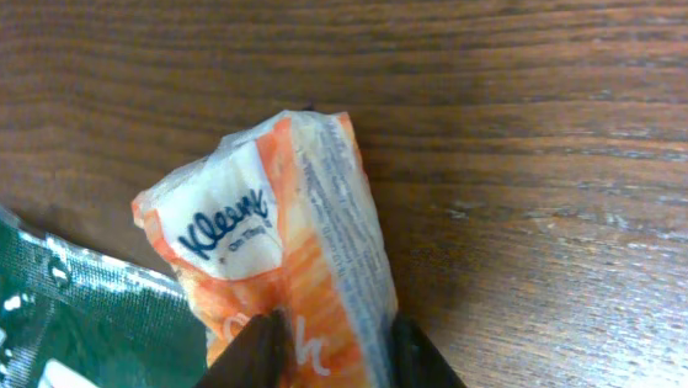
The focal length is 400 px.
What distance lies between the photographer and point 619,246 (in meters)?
0.083

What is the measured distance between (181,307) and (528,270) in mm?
97

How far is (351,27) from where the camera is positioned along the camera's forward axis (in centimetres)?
9.3

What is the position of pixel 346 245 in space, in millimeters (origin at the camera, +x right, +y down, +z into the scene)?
(0, 10, 80)

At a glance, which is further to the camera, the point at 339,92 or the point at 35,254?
the point at 35,254

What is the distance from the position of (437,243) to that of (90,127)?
115 millimetres

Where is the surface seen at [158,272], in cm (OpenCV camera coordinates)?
(-5.9, 2.5, 12.5)

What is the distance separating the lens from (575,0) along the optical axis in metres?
0.078

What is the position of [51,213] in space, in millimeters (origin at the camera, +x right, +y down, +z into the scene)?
(-108, 7, 141)

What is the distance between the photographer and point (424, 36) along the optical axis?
0.088 meters

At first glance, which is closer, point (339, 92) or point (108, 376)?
point (339, 92)

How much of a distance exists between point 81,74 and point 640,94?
14.9 centimetres

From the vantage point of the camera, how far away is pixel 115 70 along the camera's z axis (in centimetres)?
11.9

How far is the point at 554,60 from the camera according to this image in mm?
81

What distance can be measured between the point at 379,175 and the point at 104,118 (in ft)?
0.300

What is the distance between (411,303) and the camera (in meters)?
0.100

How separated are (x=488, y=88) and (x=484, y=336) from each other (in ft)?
0.188

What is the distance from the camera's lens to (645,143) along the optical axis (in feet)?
0.257

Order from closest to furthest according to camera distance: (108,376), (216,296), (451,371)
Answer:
(451,371)
(216,296)
(108,376)

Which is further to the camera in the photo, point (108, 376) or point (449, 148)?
point (108, 376)

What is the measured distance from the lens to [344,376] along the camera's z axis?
0.081 metres

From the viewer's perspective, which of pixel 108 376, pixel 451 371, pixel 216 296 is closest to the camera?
pixel 451 371
